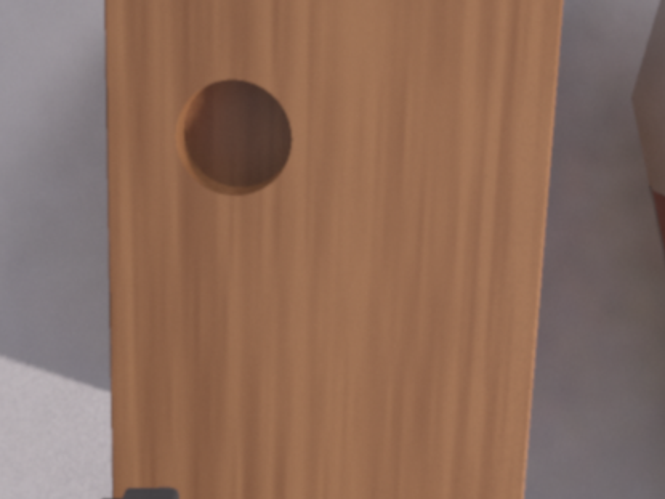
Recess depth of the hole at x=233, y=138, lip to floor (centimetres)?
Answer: About 0.9cm
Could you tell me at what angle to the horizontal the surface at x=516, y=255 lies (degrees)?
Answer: About 0°
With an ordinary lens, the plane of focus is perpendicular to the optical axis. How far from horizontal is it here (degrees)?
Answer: About 13°
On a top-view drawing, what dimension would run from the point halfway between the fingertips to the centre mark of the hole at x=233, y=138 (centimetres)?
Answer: About 4.5cm
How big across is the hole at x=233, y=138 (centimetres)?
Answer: About 2.0cm
